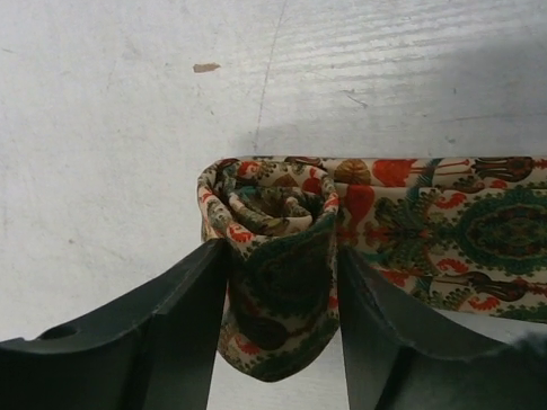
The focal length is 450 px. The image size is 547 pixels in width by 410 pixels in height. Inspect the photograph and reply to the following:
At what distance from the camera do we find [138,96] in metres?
0.200

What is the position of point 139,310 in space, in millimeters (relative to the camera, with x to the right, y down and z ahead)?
(-26, 21, 89)

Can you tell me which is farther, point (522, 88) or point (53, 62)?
point (53, 62)

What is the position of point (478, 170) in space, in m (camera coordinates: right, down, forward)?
(0.071, -0.012, 0.149)

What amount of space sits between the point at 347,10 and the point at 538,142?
80mm

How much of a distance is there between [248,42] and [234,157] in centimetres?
4.7

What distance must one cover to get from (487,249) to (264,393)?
0.130 metres

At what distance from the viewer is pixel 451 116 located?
0.501ft

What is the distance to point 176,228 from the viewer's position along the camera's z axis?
0.694ft

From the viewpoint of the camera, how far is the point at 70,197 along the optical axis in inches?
9.16

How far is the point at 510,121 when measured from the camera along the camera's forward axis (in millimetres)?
146

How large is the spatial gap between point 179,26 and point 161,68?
0.064ft

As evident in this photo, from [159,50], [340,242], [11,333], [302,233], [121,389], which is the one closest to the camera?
[121,389]

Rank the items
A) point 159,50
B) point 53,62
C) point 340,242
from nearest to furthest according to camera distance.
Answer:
point 340,242
point 159,50
point 53,62

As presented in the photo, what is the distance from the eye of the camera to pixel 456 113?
152mm

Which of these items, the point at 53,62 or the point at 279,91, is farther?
the point at 53,62

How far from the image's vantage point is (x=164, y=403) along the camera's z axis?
0.088 meters

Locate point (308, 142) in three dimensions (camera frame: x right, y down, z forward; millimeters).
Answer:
(14, -25, 176)

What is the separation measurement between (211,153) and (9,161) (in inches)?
4.90

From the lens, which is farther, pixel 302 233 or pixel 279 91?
pixel 279 91

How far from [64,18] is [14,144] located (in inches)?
2.96

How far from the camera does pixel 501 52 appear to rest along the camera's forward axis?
0.142m

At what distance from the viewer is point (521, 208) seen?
0.144 meters
